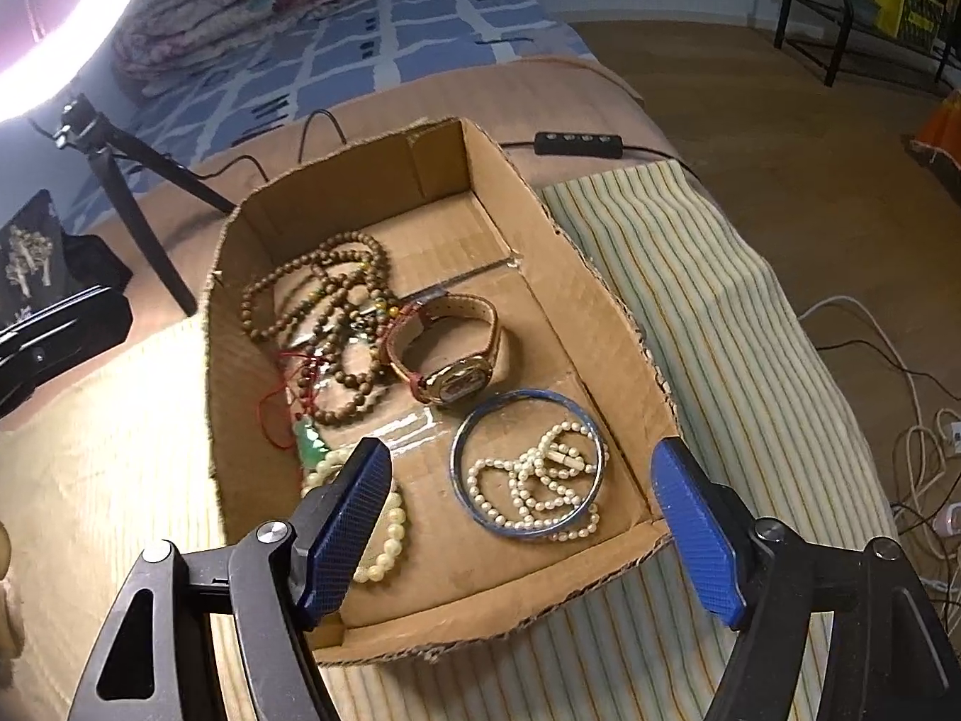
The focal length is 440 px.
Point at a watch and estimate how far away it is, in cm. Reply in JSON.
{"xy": [465, 376], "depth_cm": 20.3}
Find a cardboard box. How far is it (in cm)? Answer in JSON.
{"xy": [433, 191], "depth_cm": 28.9}
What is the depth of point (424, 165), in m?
0.272
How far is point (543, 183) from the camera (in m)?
0.307
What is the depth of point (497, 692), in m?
0.144
